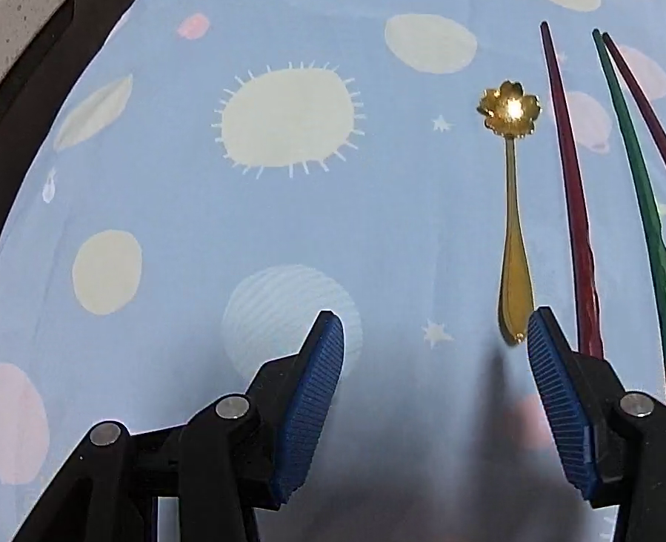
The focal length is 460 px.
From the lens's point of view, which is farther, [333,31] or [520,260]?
[333,31]

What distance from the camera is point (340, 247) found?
166 millimetres

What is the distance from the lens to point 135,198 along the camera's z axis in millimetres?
181

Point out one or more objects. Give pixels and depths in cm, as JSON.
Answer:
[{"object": "gold flower-headed spoon", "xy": [512, 207], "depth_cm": 16.8}, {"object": "green chopstick", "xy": [650, 222], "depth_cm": 15.7}, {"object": "dark red chopstick", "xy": [573, 193], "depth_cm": 16.7}]

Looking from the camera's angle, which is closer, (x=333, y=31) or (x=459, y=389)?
(x=459, y=389)

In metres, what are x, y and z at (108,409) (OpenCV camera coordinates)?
(-0.083, 0.052, 0.146)

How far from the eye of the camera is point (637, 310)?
0.144 m

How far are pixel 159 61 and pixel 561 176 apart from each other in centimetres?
20.8

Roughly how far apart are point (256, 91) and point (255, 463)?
0.560 ft

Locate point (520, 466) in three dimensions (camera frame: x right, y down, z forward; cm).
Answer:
(5.6, 6.5, 12.9)

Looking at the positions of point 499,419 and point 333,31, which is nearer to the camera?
point 499,419

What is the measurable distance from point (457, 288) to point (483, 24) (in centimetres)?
15.8

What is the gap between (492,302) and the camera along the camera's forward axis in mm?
153

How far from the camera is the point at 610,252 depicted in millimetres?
156

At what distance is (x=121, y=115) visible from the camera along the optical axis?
19.9 cm

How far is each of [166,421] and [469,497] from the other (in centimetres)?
10.1

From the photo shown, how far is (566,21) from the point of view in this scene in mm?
215

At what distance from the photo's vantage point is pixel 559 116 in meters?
0.185
